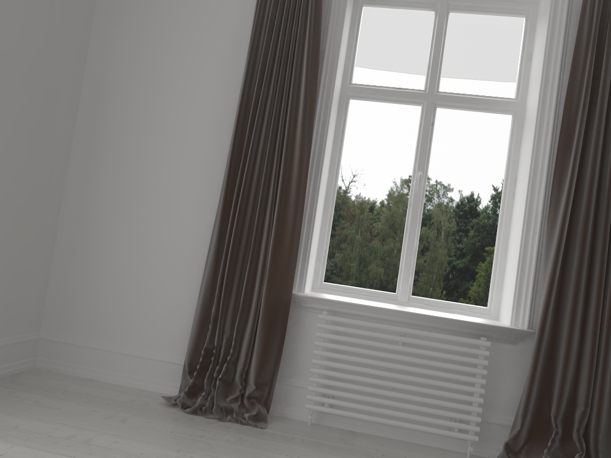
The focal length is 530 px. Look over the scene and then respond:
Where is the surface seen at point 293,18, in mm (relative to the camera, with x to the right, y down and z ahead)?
(-69, -1183, 2976)

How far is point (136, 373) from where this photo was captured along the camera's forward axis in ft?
9.99

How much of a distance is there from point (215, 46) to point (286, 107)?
62cm

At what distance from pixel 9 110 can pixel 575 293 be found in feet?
9.70

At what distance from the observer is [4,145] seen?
267cm

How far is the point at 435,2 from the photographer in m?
3.28

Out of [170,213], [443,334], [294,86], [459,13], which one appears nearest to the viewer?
[443,334]

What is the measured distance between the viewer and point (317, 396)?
2.79 m

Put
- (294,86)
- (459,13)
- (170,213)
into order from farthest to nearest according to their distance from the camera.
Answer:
(459,13) → (170,213) → (294,86)

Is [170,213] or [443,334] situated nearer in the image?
[443,334]

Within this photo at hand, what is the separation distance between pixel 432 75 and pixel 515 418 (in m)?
2.01

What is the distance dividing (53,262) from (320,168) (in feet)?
5.58

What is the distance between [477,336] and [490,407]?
14.6 inches

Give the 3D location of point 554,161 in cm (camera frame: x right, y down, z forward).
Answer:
(132, -35, 279)

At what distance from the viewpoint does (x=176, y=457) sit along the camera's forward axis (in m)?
2.16

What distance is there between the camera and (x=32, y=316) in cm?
307

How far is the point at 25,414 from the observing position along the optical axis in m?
2.38

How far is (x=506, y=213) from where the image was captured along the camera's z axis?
3120 millimetres

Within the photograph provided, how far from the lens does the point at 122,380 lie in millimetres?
3042

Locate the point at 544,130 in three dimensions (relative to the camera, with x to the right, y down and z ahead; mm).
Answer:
(1275, -527, 2824)

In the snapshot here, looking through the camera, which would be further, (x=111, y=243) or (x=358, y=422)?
(x=111, y=243)

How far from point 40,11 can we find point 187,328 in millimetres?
1880
